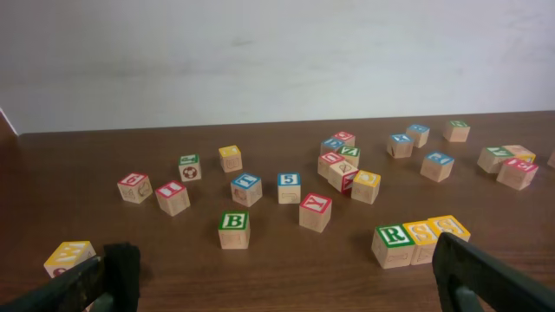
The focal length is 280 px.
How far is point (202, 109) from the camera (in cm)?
61.4
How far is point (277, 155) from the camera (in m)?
0.499
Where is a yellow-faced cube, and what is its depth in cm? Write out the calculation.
Pixel: (230, 152)
Edges: (229, 147), (232, 171)
Span in pixels = sqrt((232 - 229)^2 + (171 - 147)^2) = 24 px
Real span ≈ 3.9 cm
Depth = focal length * real span / span in pixels = 280 * 3.9 / 24 = 45.5 cm
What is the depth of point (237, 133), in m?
0.589
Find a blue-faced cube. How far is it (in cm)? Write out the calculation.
Pixel: (247, 183)
Edges: (231, 190), (261, 190)
Span in pixels = 261 - 231 = 30 px
Real span ≈ 4.0 cm
Depth = focal length * real span / span in pixels = 280 * 4.0 / 30 = 37.3 cm
